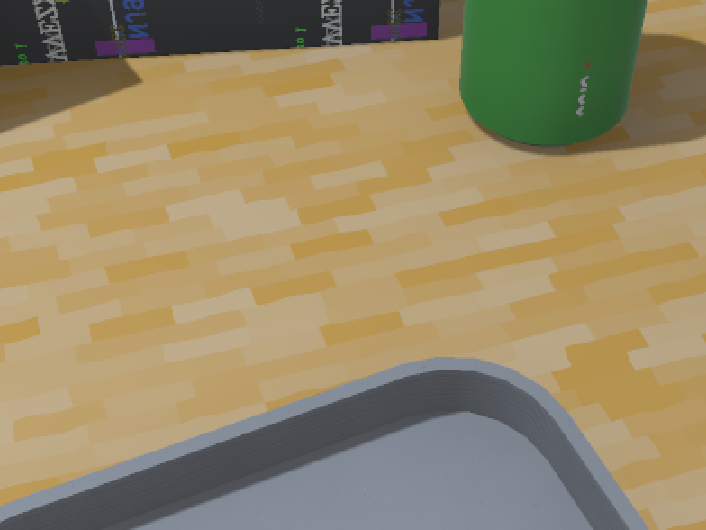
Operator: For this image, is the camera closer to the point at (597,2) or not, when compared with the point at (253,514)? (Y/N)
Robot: N
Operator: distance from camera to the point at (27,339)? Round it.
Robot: I'd say 44cm.
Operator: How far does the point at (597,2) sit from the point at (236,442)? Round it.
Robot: Looks like 21cm.
